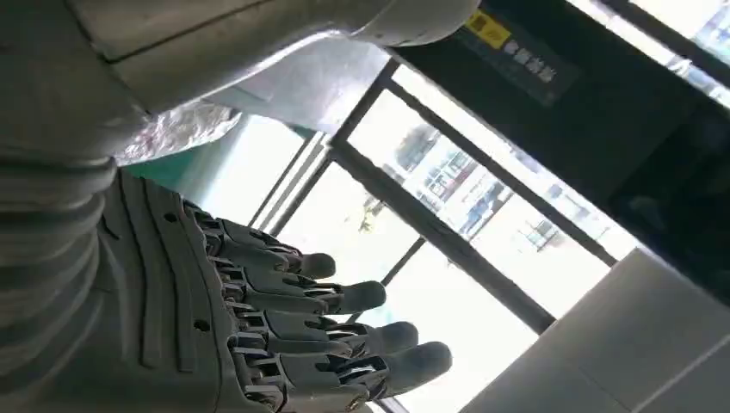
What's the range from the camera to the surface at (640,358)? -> 2.20 m
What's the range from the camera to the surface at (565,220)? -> 2.64 m
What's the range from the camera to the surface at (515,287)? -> 2.78 m
